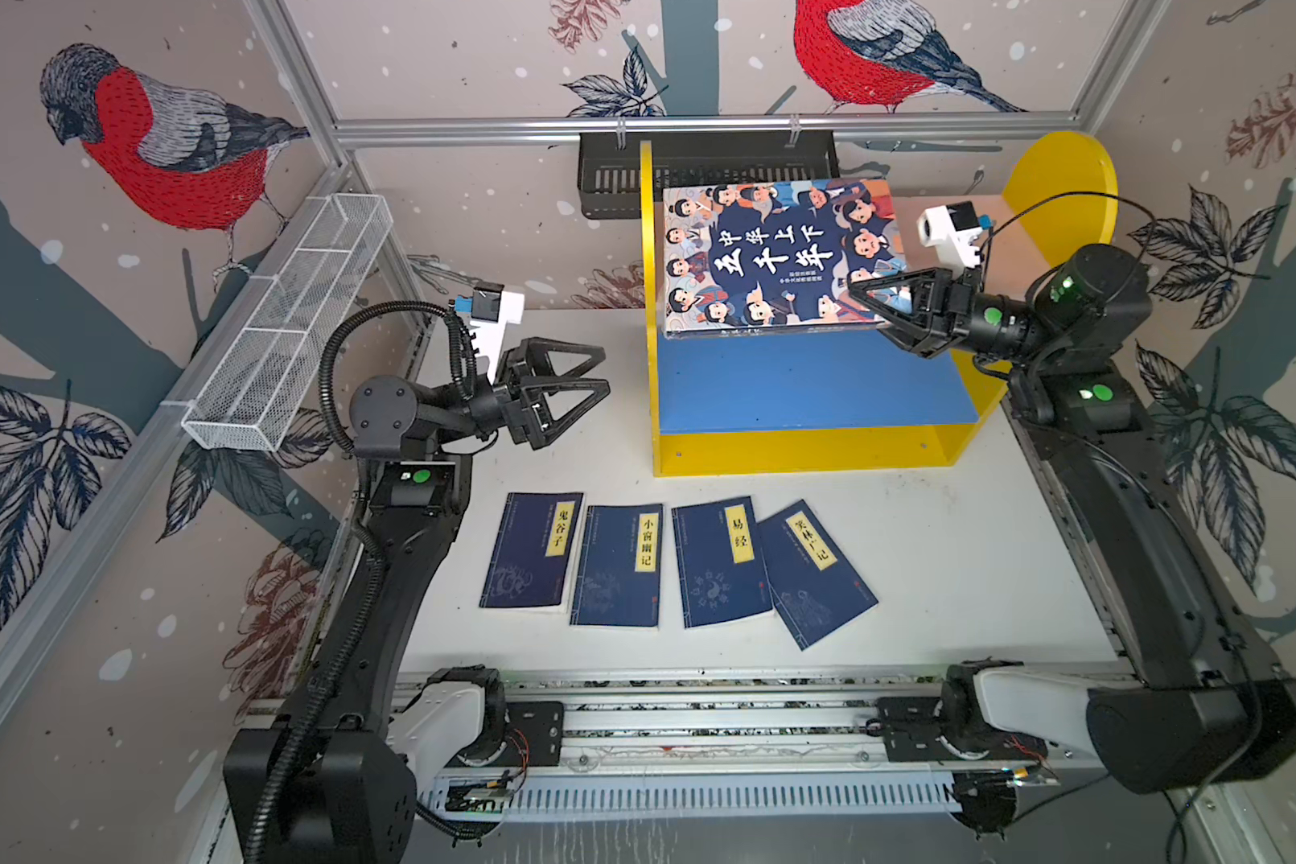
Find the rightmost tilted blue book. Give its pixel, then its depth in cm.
(810, 580), 85.8 cm
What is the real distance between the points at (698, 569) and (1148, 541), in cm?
56.7
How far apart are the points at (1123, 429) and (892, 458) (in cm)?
52.8
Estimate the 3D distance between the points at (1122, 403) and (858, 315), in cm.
22.3
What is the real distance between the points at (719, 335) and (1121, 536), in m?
0.357
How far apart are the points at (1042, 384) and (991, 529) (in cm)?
49.0
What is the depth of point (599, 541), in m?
0.904
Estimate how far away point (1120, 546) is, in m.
0.445
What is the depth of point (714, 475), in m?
0.985
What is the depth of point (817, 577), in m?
0.860
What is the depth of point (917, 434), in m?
1.024
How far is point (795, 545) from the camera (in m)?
0.893
